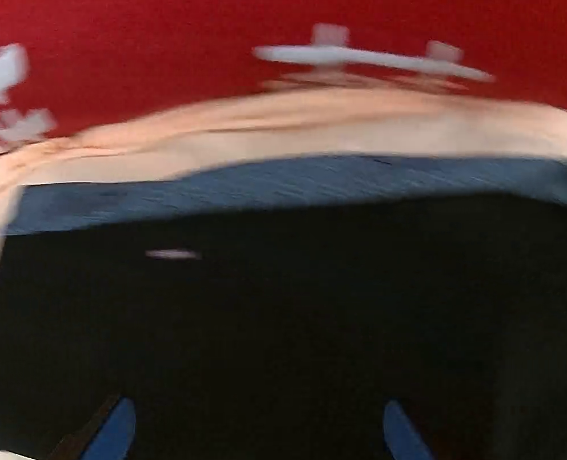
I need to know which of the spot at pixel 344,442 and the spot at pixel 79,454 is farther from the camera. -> the spot at pixel 344,442
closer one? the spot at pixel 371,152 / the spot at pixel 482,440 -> the spot at pixel 482,440
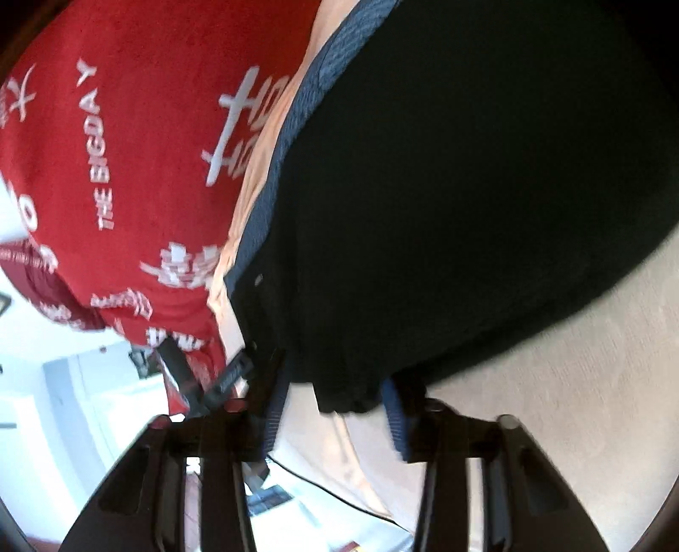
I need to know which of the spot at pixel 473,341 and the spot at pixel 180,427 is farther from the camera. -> the spot at pixel 473,341
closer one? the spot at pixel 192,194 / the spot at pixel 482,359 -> the spot at pixel 482,359
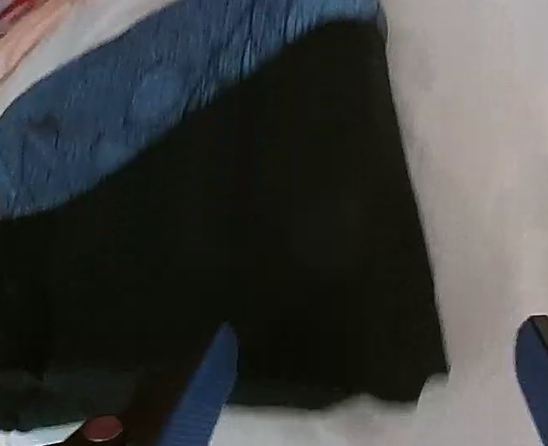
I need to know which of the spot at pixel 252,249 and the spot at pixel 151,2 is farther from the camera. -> the spot at pixel 151,2
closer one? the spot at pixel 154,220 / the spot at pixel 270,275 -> the spot at pixel 270,275
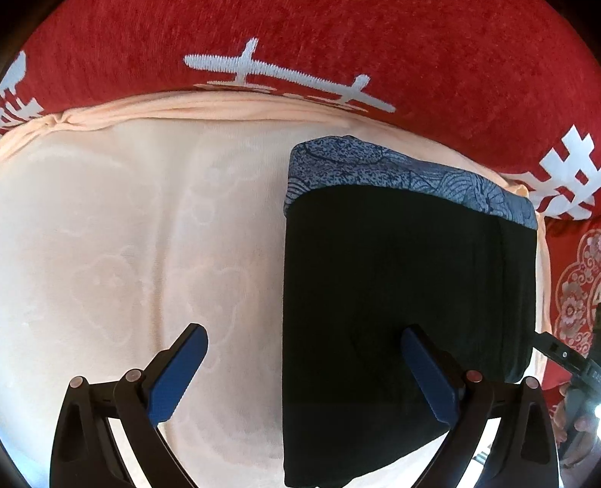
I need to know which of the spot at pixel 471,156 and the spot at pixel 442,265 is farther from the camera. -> the spot at pixel 471,156
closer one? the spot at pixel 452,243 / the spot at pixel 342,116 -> the spot at pixel 452,243
